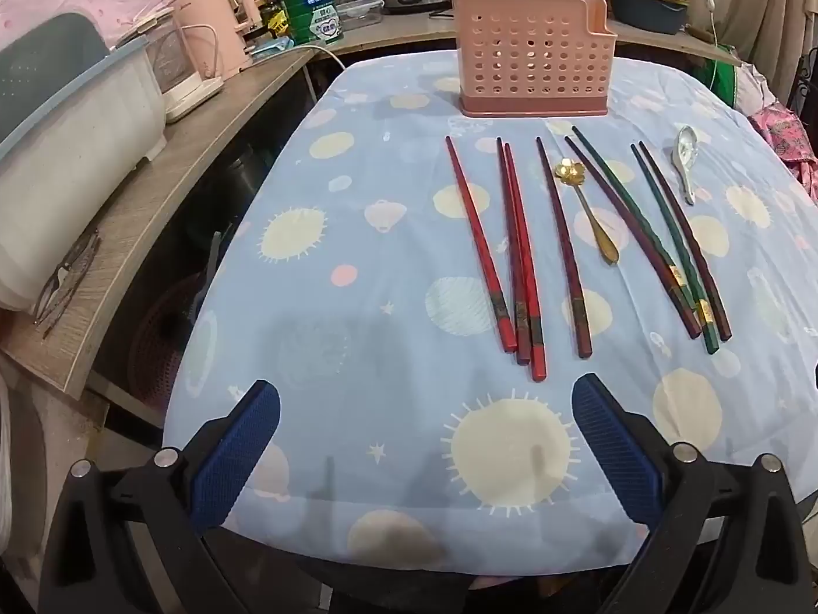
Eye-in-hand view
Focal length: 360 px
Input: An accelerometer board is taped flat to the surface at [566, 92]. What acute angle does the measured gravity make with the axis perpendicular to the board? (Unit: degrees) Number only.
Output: 87
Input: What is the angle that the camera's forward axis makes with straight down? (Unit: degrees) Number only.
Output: 34
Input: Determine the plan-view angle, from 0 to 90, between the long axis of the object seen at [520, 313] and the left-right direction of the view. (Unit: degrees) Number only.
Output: 84
